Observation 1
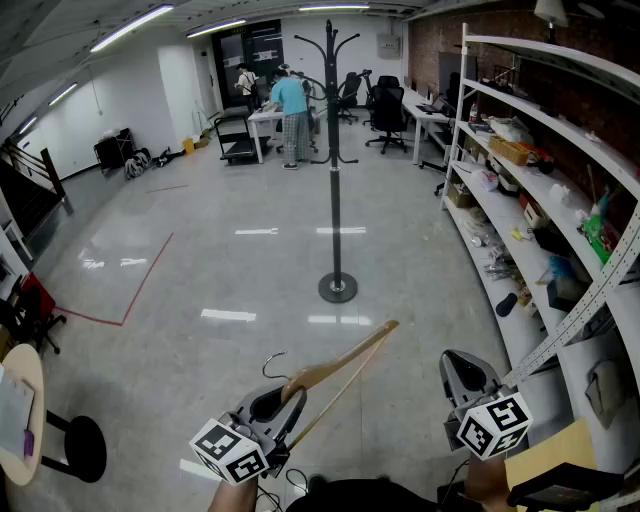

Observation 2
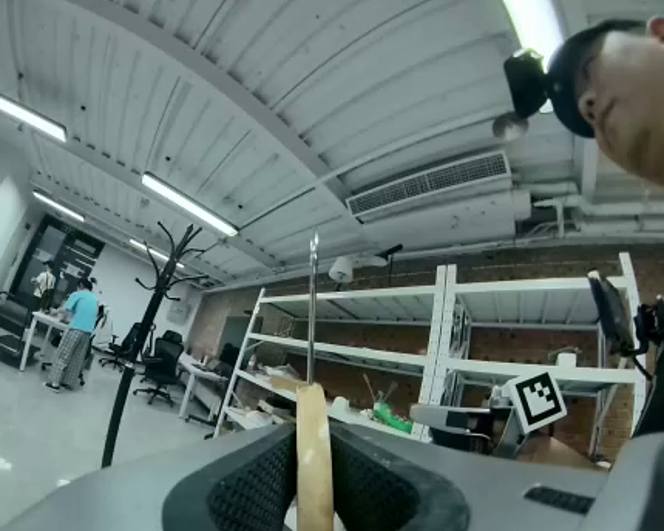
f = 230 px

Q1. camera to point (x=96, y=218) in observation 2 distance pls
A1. Point (x=96, y=218) in observation 2 sits about 330 cm away.

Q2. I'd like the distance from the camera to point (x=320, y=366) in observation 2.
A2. Its depth is about 233 cm.

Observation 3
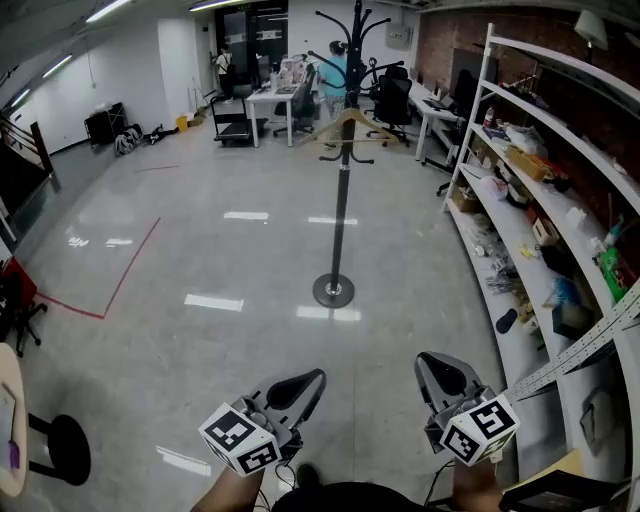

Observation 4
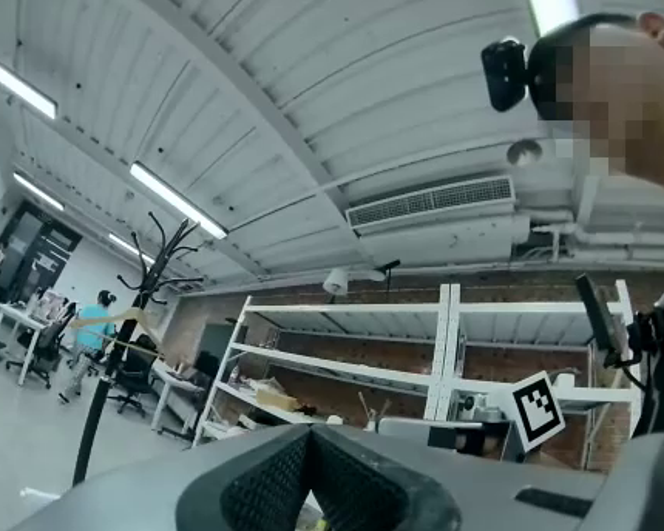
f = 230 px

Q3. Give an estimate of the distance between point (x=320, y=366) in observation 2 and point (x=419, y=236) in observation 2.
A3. It comes to 162 cm.

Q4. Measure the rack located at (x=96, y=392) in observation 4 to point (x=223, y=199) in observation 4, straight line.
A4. roughly 242 cm

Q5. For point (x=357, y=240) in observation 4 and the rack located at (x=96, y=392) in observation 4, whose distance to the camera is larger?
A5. Point (x=357, y=240) in observation 4.

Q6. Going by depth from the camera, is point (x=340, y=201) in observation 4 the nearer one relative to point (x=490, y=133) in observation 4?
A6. No

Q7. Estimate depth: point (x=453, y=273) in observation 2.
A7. 131 cm.

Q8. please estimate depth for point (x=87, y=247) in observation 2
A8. It's 403 cm away.

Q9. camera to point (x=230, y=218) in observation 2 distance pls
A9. 311 cm from the camera.

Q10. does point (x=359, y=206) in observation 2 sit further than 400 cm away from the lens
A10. No

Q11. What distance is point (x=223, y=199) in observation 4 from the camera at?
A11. The depth is 256 cm.

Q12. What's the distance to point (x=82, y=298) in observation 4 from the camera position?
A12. Maybe 337 cm.

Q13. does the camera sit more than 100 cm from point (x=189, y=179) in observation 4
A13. Yes

